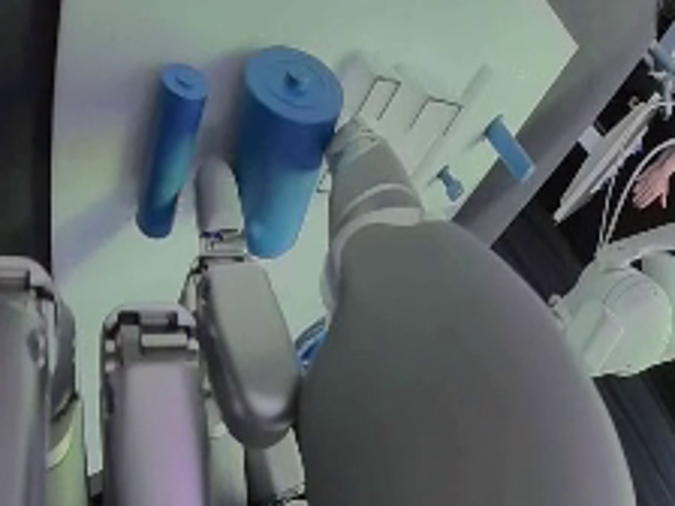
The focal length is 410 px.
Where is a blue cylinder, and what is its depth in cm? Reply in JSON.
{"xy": [182, 91], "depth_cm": 10.4}
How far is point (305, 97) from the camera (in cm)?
12.0
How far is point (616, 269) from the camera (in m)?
0.337
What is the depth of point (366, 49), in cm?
15.7
